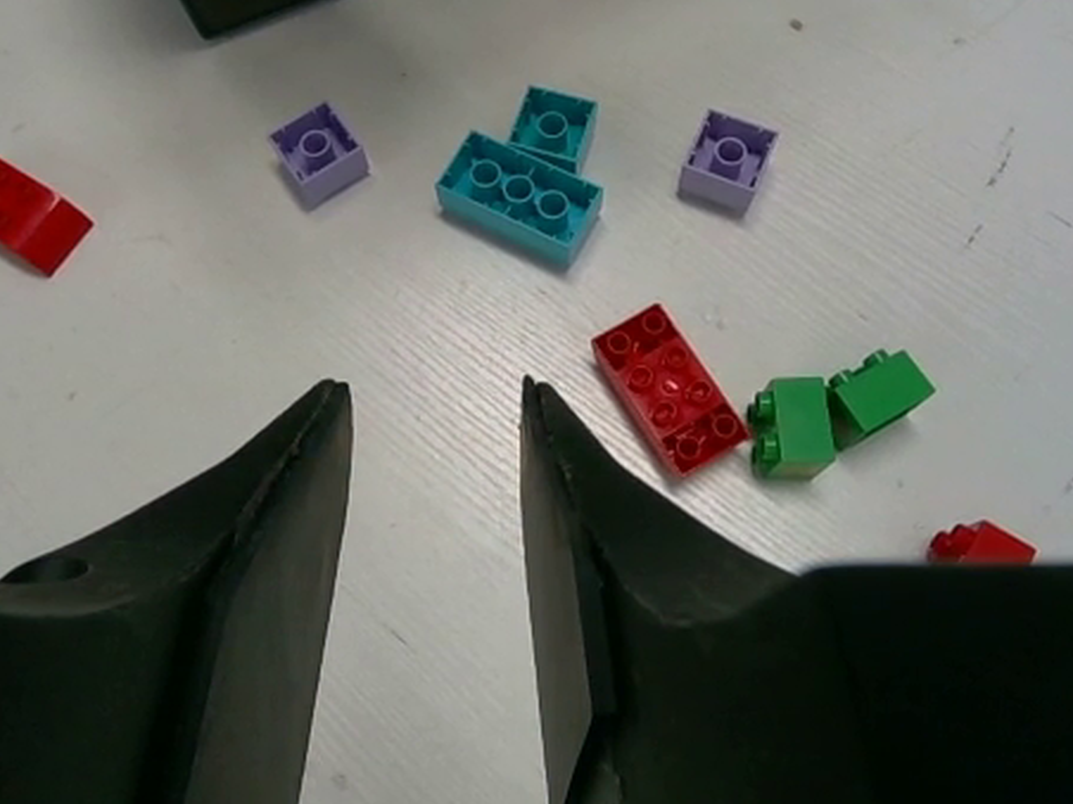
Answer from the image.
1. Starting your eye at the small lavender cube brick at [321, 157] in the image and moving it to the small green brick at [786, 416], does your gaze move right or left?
Right
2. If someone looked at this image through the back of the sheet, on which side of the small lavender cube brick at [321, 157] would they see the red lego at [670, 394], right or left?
Left
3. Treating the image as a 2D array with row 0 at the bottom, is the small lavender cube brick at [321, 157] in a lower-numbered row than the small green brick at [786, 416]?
No
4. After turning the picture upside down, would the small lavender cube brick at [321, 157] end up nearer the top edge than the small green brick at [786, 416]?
No
